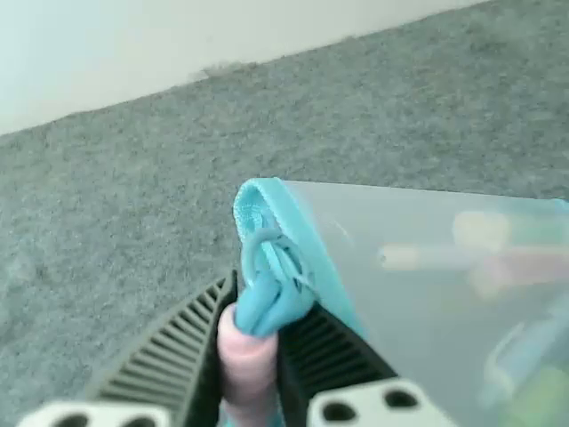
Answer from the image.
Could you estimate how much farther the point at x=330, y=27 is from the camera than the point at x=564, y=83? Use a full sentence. The range offset of the point at x=330, y=27 beyond the point at x=564, y=83 is 8.7 cm.
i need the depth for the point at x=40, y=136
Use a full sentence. The scene depth at the point at x=40, y=136 is 40.8 cm.
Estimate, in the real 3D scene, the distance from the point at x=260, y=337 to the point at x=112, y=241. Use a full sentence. distance from the point at x=260, y=337 to the point at x=112, y=241 is roughly 23.9 cm
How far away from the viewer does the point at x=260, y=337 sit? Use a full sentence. Seen from the camera, the point at x=260, y=337 lies at a depth of 9.0 cm.
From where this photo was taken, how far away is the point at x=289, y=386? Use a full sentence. The point at x=289, y=386 lies at roughly 8.4 cm from the camera.
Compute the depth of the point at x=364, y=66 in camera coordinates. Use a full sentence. Measured from the camera, the point at x=364, y=66 is 40.9 cm away.
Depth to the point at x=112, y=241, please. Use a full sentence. The camera sees the point at x=112, y=241 at a depth of 29.7 cm.
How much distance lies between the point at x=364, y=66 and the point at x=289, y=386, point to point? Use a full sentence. A straight line from the point at x=364, y=66 to the point at x=289, y=386 would be 38.4 cm long.
